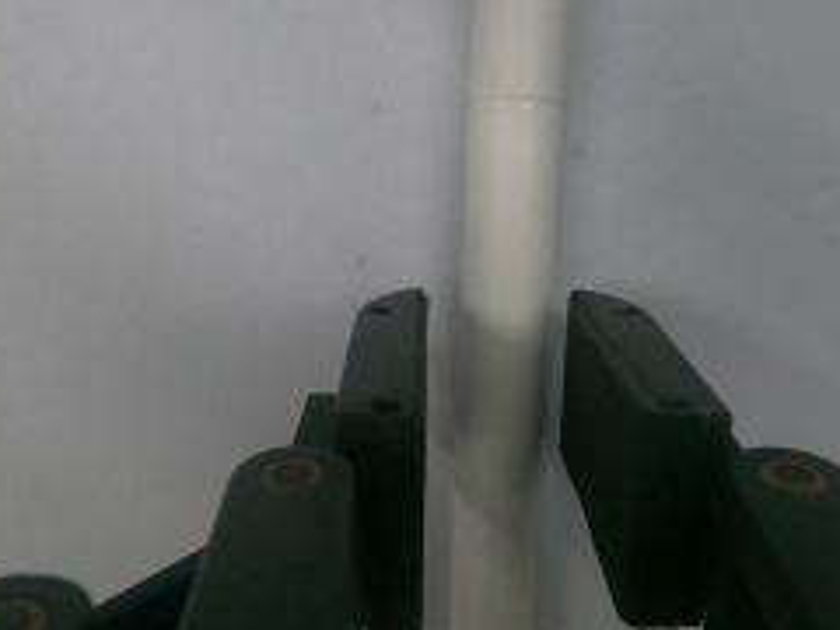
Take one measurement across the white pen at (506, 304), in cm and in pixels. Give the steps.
Physical size ≈ 1.0 cm
Opposite edges: (464, 302), (551, 307)
Size in the image = sqrt((551 - 464)^2 + (307 - 302)^2) = 87 px
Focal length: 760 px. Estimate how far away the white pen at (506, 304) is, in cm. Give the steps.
Depth = focal length * physical size / size in the image = 760 * 1.0 / 87 = 8.7 cm
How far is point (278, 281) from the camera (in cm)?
11.3
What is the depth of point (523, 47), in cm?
9.9
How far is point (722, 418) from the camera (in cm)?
6.8
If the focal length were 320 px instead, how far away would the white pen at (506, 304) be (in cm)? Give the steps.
Depth = focal length * physical size / size in the image = 320 * 1.0 / 87 = 3.7 cm
